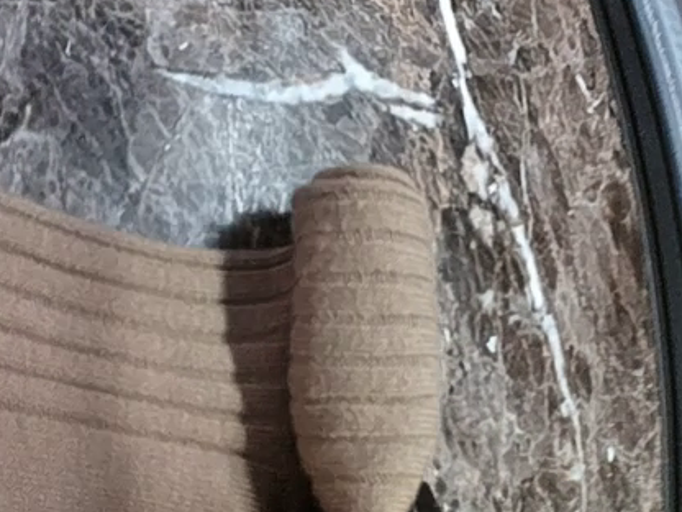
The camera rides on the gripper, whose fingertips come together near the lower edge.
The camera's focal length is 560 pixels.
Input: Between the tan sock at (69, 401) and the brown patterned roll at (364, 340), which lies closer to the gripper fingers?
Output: The brown patterned roll.
